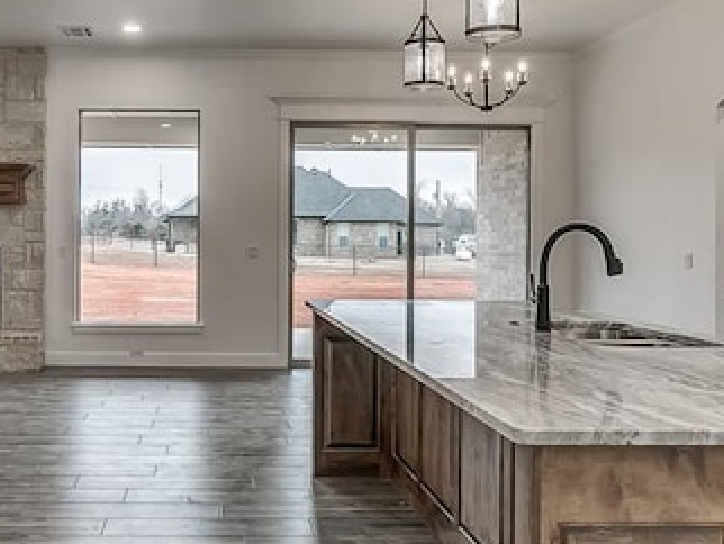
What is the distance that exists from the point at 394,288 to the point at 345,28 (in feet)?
8.60

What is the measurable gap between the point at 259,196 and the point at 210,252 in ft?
2.40

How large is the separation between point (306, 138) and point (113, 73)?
197 cm

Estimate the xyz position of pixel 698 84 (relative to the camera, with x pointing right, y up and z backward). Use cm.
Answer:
(238, 134, -593)

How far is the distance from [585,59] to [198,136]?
376 centimetres

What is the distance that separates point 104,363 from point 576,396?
6.57 m

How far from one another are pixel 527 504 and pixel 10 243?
7.00 m

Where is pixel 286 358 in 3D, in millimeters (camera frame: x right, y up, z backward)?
(-744, -835, -7813)

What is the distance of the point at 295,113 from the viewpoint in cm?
774

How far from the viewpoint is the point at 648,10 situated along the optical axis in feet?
21.1

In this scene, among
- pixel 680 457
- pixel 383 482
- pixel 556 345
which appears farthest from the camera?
pixel 383 482

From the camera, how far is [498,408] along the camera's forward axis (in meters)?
1.65

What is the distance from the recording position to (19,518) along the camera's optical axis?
348 centimetres

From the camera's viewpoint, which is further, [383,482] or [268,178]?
[268,178]

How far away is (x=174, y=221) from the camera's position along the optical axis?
791 centimetres

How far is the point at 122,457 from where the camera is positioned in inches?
177

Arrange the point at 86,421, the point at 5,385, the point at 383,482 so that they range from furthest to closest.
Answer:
the point at 5,385, the point at 86,421, the point at 383,482

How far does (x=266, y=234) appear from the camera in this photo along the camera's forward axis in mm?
7814

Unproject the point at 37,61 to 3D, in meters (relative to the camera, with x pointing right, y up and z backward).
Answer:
(-3.11, 2.01, -7.44)

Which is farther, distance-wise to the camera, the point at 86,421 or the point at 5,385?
the point at 5,385

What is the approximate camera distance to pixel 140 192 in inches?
309

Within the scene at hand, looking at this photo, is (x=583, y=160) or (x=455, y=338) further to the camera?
(x=583, y=160)

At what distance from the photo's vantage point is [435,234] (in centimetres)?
809
